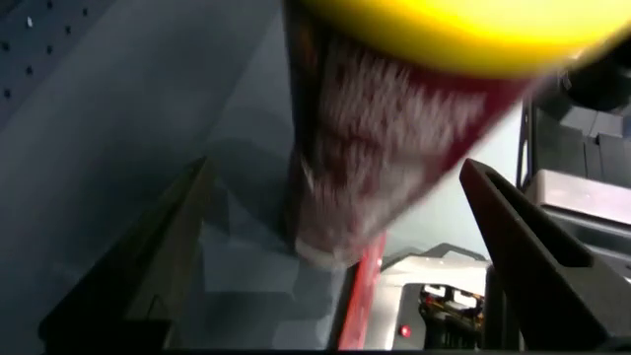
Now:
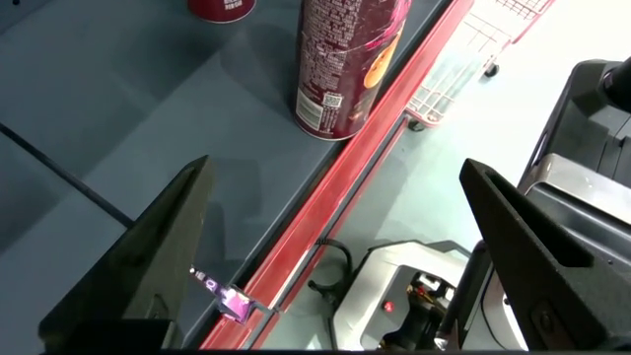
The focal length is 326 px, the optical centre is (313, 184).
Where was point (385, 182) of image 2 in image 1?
hidden
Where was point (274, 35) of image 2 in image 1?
[241, 153]
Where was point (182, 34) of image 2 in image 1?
[132, 183]
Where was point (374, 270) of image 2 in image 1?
[382, 298]
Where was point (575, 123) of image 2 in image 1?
[548, 130]
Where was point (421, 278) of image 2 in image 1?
[426, 288]
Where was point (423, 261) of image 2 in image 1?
[425, 274]
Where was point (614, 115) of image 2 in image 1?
[583, 115]
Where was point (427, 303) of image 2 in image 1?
[439, 312]
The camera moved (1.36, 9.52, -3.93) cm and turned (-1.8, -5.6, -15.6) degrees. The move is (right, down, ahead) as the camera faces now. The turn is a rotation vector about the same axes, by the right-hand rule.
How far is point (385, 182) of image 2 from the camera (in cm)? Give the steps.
Same point in image 1: hidden, so can't triangulate
Depth by eye ≈ 124.2 cm
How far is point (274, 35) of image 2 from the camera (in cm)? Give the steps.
Same point in image 1: (241, 153)
Lens distortion: small
Corrected for the turn = (241, 153) rotated by (1.8, 5.6, 15.6) degrees = (285, 130)
Shift in y = 130 - 35 = 95 px
Pixels from centre = 130 - 184 = -54 px
Depth = (focal length · move down - pixels from centre · move ahead) / shift = (326 · 9.52 - (-54) · (-3.93)) / 95 = (3103.52 - 212.22) / 95 = 2891.3 / 95 = 30.4 cm
